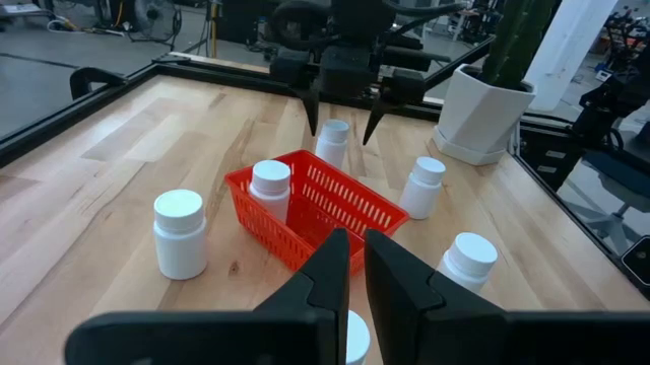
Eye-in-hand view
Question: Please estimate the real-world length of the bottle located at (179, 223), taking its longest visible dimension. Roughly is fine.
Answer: Roughly 8 cm.

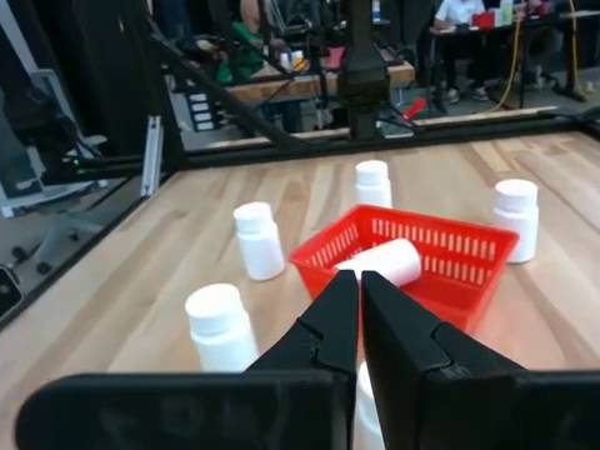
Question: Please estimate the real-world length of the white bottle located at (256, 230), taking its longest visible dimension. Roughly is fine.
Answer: Roughly 8 cm.

